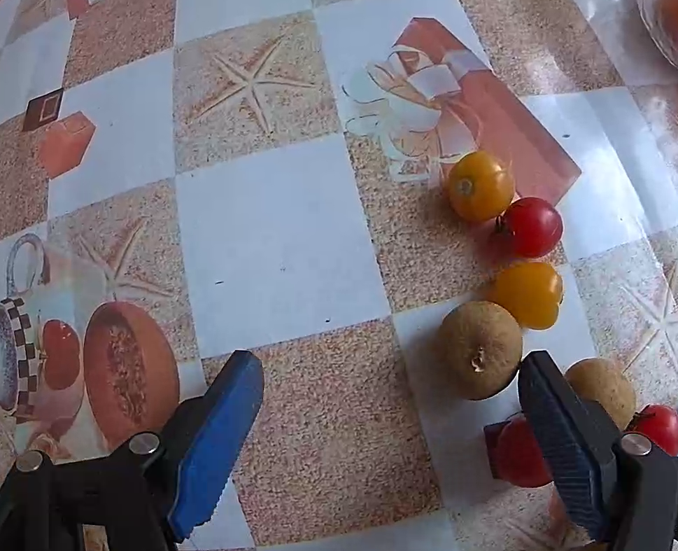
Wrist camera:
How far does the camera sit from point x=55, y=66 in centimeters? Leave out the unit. 16.8
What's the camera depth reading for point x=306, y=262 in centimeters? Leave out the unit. 13.9
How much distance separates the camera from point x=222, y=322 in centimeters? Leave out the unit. 13.7
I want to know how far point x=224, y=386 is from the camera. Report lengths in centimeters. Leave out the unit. 10.2
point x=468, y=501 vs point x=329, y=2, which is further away point x=329, y=2
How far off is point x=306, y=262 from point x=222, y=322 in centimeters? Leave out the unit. 3.4
